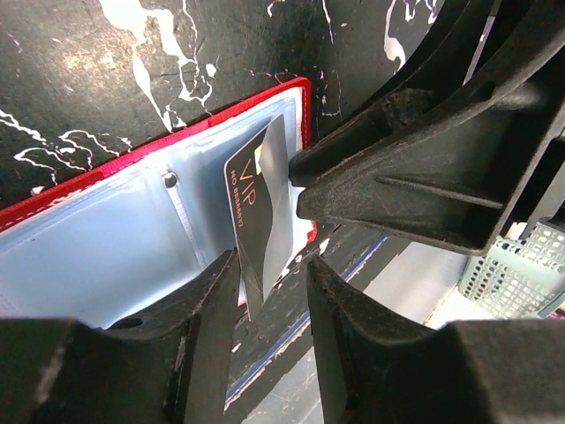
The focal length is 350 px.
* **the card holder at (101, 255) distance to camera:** 12.6 cm.
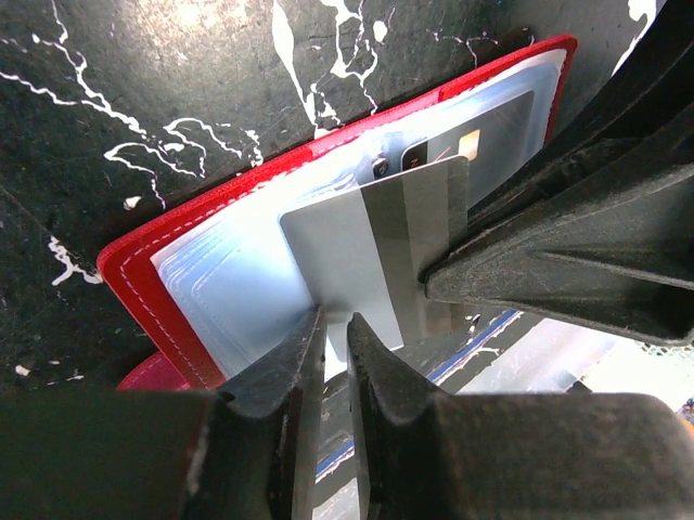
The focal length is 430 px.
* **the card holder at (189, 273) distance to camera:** 10.4 cm.
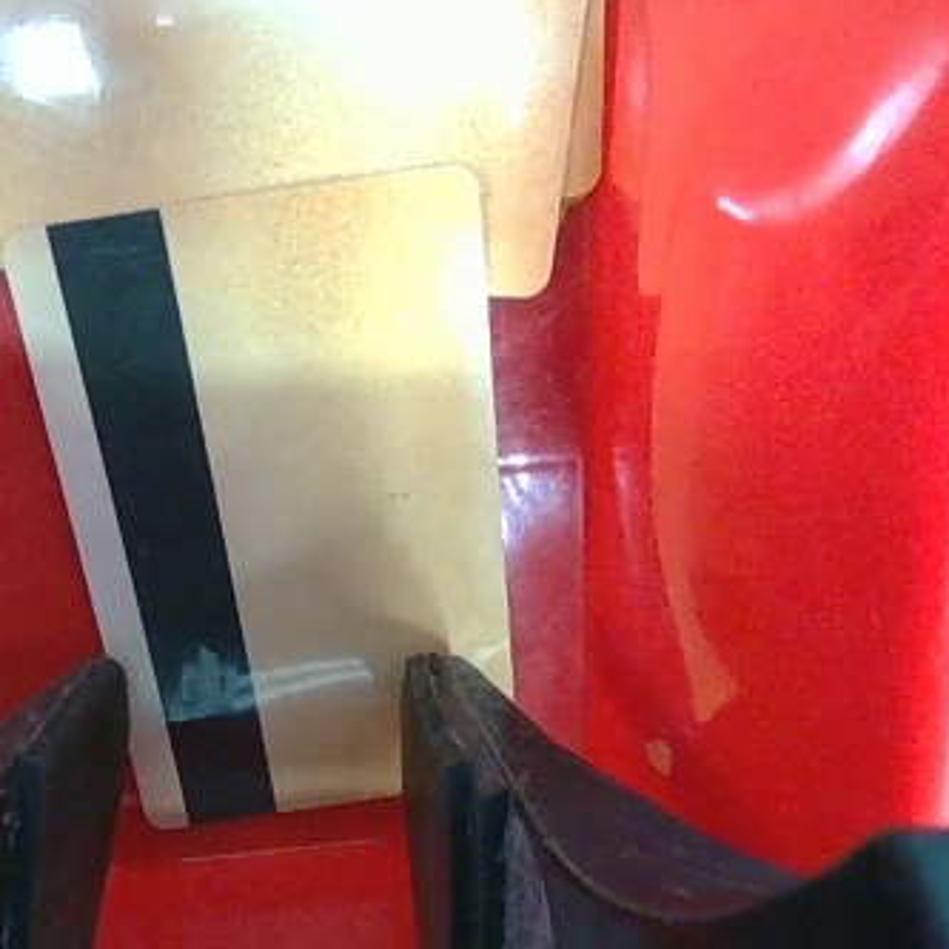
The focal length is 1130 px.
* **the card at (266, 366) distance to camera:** 13.2 cm.
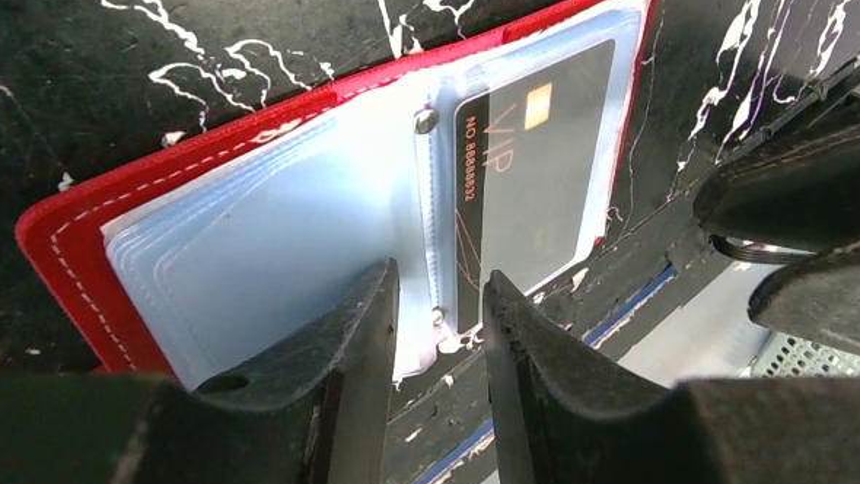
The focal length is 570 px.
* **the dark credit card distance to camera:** 14.6 cm.
